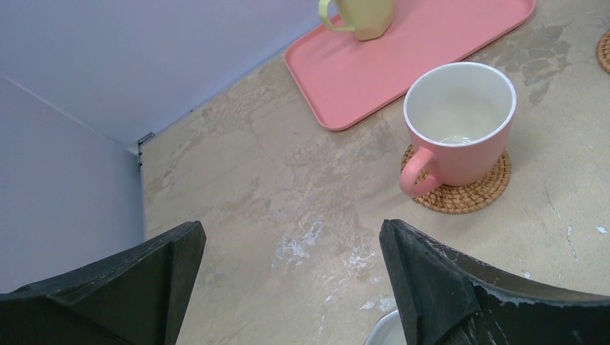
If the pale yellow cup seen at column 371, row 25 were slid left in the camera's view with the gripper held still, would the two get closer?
Yes
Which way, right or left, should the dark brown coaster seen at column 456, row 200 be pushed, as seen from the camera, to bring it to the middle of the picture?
Left
